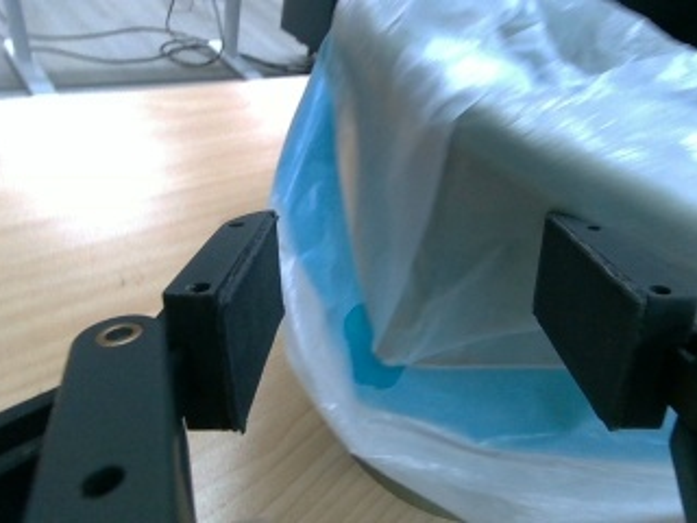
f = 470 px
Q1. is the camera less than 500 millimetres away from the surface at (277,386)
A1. Yes

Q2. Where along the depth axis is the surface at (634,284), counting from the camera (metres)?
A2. Close to 0.072 metres.

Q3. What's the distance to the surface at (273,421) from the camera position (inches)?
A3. The surface at (273,421) sits about 9.8 inches away.

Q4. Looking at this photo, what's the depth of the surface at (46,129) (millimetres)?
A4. 391 millimetres.

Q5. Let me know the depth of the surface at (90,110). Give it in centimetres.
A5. About 42.7 centimetres.

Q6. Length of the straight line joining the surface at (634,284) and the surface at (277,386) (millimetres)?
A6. approx 221 millimetres

